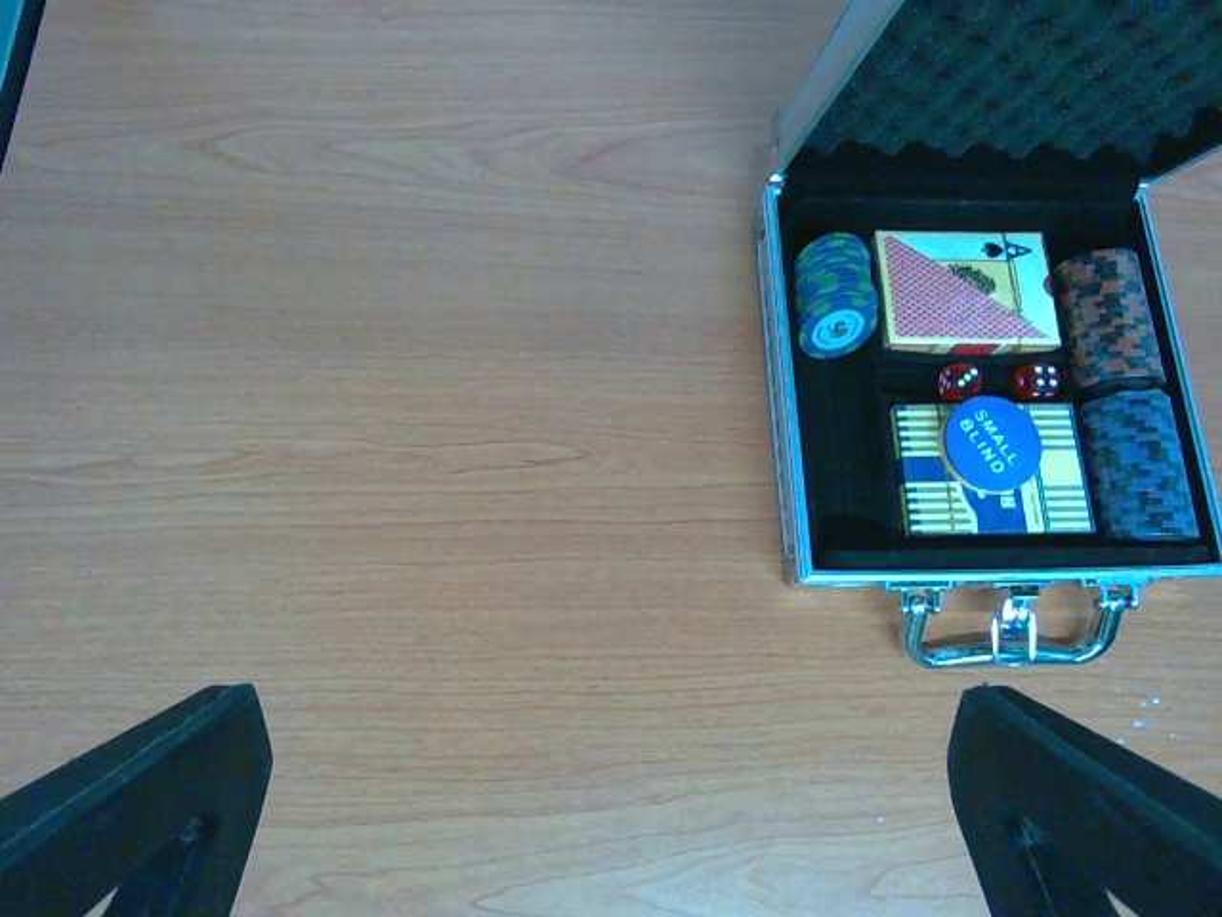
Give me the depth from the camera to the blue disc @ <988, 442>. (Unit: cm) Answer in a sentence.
The estimated depth of the blue disc @ <988, 442> from the camera is 35.4 centimeters.
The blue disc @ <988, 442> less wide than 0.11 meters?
Yes.
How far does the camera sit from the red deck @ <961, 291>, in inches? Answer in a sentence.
From the viewpoint of this photo, the red deck @ <961, 291> is 15.1 inches away.
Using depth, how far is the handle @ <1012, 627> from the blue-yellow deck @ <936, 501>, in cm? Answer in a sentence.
The actual distance between the handle @ <1012, 627> and the blue-yellow deck @ <936, 501> is close to 6.8 centimeters.
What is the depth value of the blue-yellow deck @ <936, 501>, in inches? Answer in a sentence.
In this image, the depth of the blue-yellow deck @ <936, 501> is roughly 13.9 inches.
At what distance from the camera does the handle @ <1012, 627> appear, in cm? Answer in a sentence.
The range from the camera to the handle @ <1012, 627> is 34.8 centimeters.
